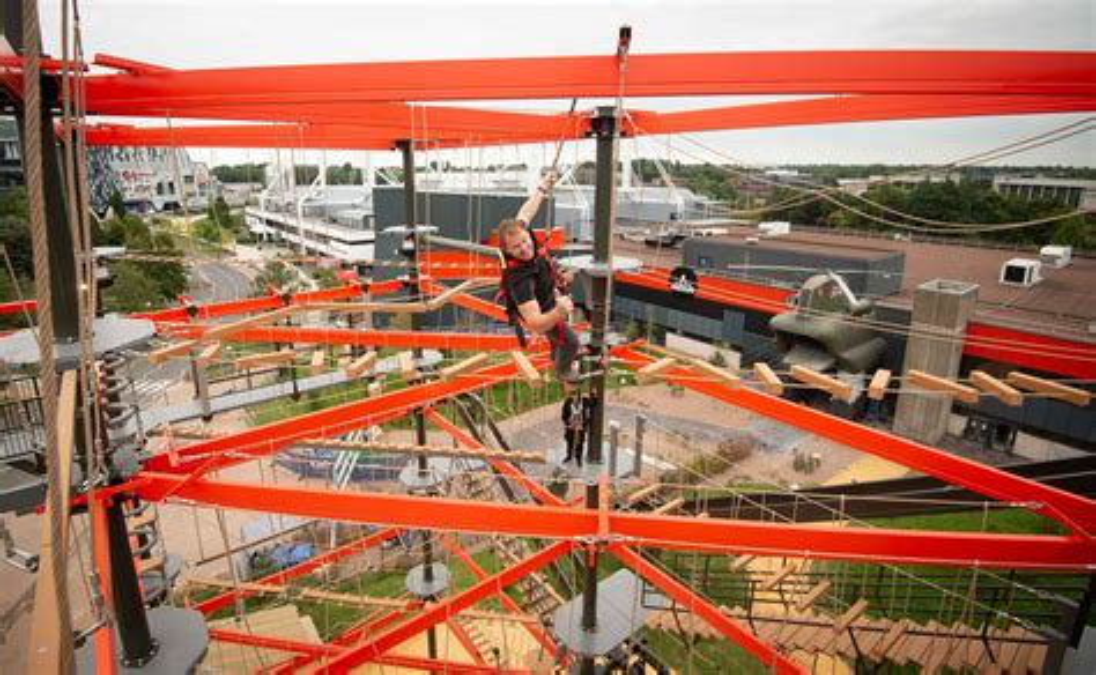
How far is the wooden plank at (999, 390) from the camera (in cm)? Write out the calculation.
Edges: (969, 372), (1023, 402)
Real span ≈ 35.0 cm
Span in the image = √((1023 - 969)² + (402 - 372)²) = 62 px
Focal length ≈ 610 px
Depth = focal length · real span / span in the image = 610 · 35.0 / 62 = 344.4 cm
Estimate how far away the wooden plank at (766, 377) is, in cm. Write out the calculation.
Edges: (753, 363), (782, 393)
Real span ≈ 24.7 cm
Span in the image = √((782 - 753)² + (393 - 363)²) = 42 px
Depth = focal length · real span / span in the image = 610 · 24.7 / 42 = 358.7 cm
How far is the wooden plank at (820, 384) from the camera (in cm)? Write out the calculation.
Edges: (790, 366), (855, 398)
Real span ≈ 41.8 cm
Span in the image = √((855 - 790)² + (398 - 366)²) = 72 px
Depth = focal length · real span / span in the image = 610 · 41.8 / 72 = 354.1 cm
